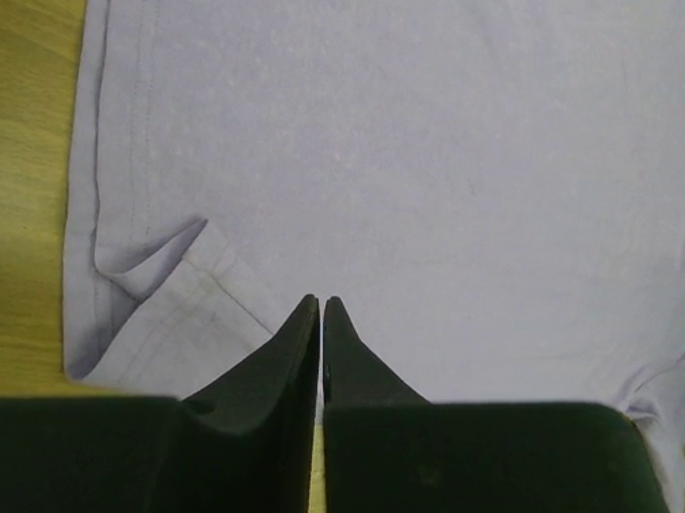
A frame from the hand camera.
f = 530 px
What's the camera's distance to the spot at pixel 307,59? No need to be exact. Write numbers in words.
eleven inches
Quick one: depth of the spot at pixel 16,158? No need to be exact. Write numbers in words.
eight inches
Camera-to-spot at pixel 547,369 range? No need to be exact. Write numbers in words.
fifteen inches
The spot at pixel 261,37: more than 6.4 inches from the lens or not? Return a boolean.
true
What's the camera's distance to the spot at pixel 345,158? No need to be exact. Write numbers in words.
eleven inches
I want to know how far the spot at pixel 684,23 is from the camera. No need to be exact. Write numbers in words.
twenty inches
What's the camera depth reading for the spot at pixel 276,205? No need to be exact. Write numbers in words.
ten inches
